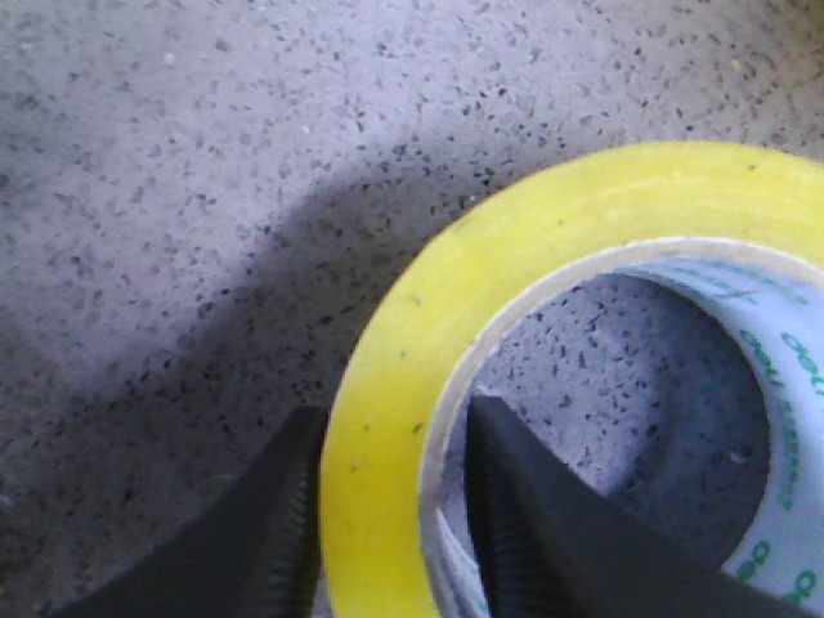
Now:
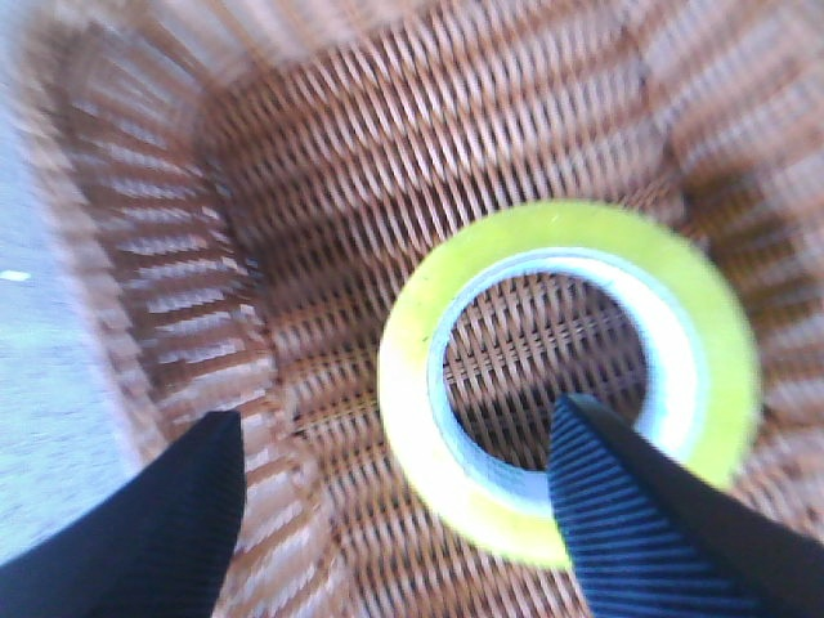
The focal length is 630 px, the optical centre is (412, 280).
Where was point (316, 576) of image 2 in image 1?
out of view
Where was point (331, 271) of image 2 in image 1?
out of view
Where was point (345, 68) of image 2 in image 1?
out of view
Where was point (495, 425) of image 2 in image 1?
out of view
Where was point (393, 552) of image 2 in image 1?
out of view
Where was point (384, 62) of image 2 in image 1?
out of view
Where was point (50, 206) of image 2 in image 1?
out of view
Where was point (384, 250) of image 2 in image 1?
out of view
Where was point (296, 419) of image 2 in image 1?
out of view
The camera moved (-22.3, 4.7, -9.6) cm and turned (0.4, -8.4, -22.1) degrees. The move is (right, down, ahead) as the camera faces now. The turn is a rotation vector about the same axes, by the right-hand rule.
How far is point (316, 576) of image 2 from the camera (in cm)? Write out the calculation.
In image 1: out of view, so can't triangulate
Depth: about 24.3 cm
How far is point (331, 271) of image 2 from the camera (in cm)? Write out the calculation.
In image 1: out of view, so can't triangulate
Depth: about 25.5 cm
